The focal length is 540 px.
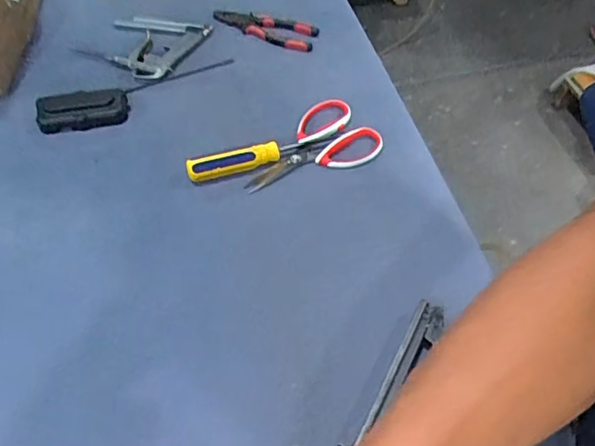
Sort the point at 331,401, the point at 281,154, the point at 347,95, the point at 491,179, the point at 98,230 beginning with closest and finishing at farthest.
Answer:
1. the point at 331,401
2. the point at 98,230
3. the point at 281,154
4. the point at 347,95
5. the point at 491,179

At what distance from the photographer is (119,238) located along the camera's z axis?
624 millimetres

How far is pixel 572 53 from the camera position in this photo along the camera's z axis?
6.857 feet

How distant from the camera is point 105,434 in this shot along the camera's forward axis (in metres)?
0.520

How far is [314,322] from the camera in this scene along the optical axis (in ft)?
1.927

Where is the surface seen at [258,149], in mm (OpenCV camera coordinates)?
(-47, -91, 670)

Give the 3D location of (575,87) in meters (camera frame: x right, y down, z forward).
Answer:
(0.839, -0.409, 1.577)

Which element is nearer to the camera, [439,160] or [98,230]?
[98,230]

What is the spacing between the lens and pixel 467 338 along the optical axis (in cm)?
27.0

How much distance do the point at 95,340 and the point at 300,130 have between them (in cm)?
34.8

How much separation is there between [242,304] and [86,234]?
7.51 inches

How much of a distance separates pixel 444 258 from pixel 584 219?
359 mm

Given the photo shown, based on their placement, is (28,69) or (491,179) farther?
(491,179)

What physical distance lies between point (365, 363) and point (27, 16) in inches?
26.26

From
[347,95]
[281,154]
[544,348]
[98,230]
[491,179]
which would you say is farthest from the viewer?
[491,179]

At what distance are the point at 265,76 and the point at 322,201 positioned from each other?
246 millimetres

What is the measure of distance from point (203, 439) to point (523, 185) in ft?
4.372

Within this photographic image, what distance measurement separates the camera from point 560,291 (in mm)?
266

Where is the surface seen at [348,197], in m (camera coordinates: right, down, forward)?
(0.065, -0.032, 0.678)

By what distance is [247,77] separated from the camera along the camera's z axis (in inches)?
31.07

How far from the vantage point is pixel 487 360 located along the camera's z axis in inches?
10.19

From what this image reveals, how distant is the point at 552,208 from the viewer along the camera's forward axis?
5.071 feet
